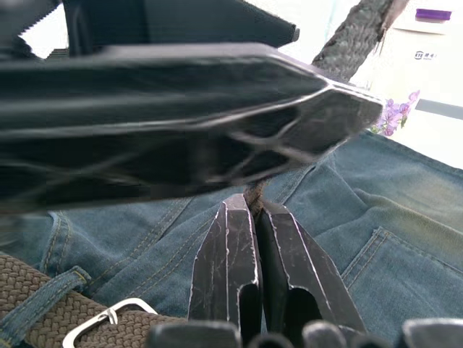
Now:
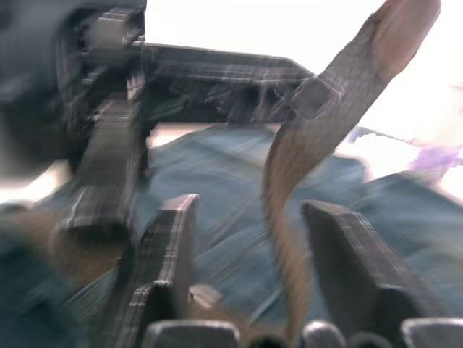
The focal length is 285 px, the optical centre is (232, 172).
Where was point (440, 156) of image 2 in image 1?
[400, 104]
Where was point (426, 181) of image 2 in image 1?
[386, 132]
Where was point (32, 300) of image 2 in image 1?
out of view
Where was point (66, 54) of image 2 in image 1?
out of view
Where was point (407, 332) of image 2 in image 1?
on the gripper
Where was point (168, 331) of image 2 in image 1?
on the gripper
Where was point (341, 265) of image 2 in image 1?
on the gripper
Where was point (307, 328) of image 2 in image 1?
on the gripper
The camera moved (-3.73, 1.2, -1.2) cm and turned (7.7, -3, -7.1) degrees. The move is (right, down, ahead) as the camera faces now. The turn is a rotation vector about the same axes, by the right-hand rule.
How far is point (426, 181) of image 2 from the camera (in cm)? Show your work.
In image 1: (386, 132)
Lens distortion: small
Without the rotation = (386, 132) rotated by (-7.7, 3, 7.1) degrees = (406, 191)
Shift in x = 406 − 426 = -20 px
Pixels from centre = 406 − 232 = 174 px
Depth = (focal length × move right − pixels from centre × move ahead) ÷ shift = (285 × (-3.73) − 174 × (-1.2)) ÷ (-20) = (-1063.05 − (-208.8)) ÷ (-20) = -854.25 ÷ (-20) = 42.7 cm
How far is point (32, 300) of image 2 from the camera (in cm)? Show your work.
In image 1: out of view, so can't triangulate
Depth by eye ≈ 14.5 cm
